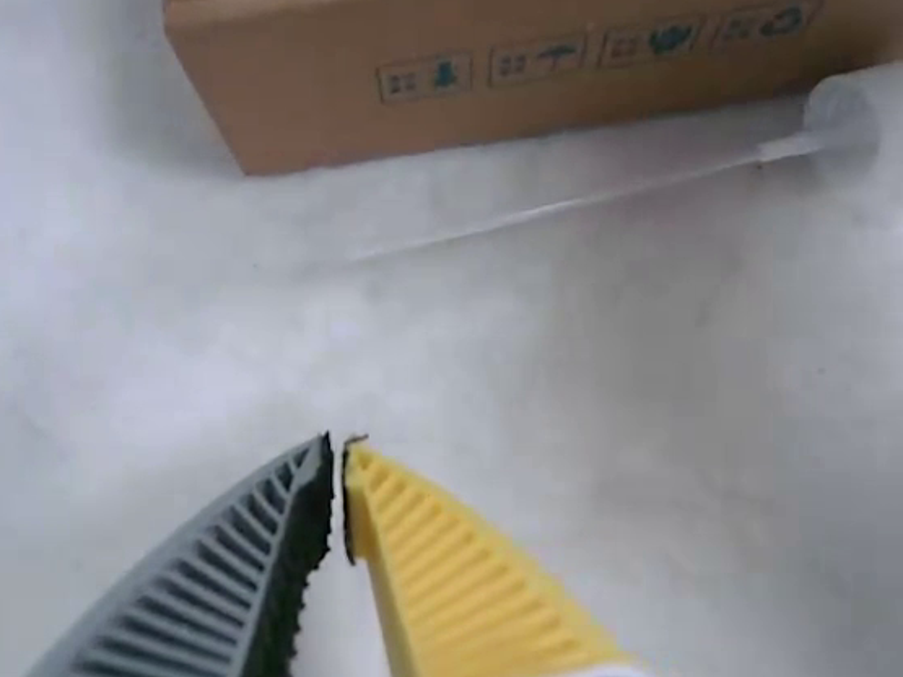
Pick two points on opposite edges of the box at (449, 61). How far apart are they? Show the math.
Physical span ≈ 18.8 cm
Edge pixels: (179, 61), (887, 61)
Span in pixels = 887 - 179 = 708 px
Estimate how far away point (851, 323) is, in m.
0.200
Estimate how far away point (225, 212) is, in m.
0.225
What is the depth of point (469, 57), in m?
0.178
